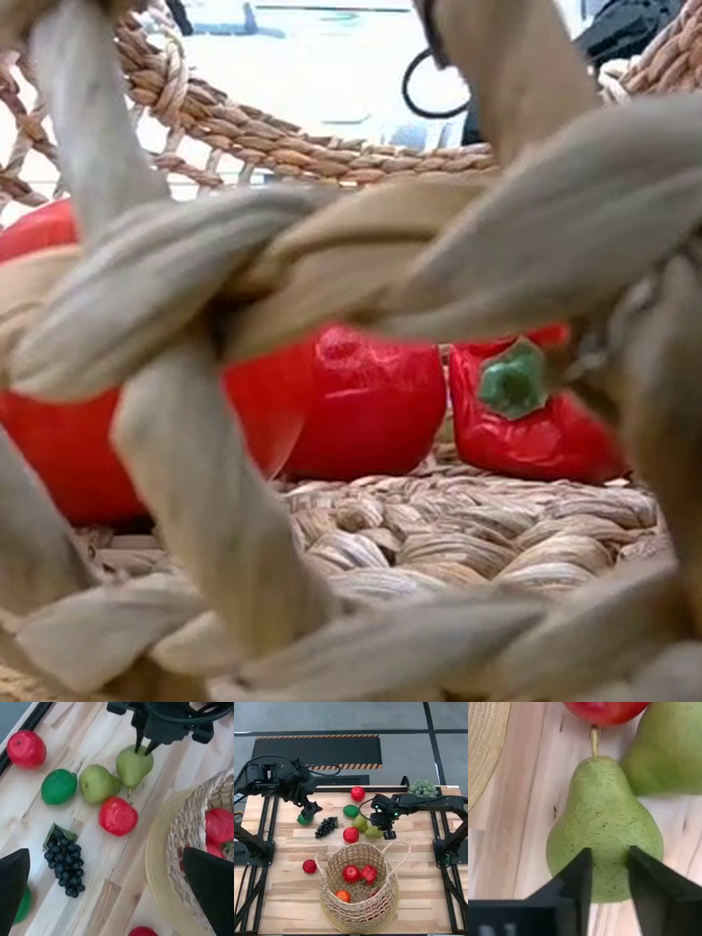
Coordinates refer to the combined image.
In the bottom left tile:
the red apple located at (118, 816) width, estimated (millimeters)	79
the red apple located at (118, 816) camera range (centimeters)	40.7
